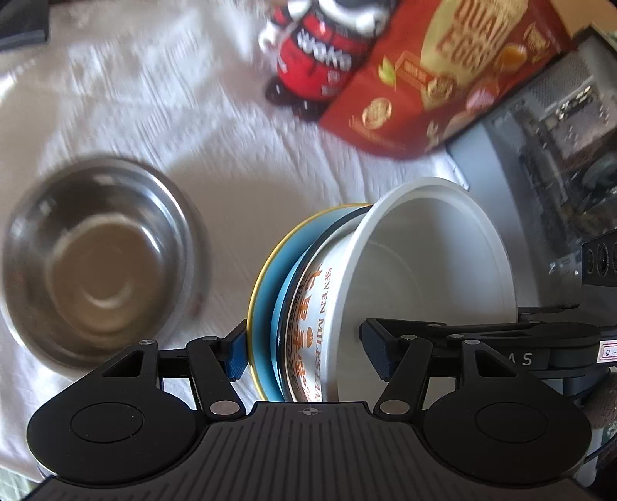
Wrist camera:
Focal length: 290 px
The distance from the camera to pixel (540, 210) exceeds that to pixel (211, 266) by 0.118m.
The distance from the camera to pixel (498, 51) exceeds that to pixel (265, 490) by 0.182m.
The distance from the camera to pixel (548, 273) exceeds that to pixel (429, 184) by 0.172m.
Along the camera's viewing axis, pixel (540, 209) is 0.365m out.
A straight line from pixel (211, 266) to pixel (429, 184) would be 0.193m long.
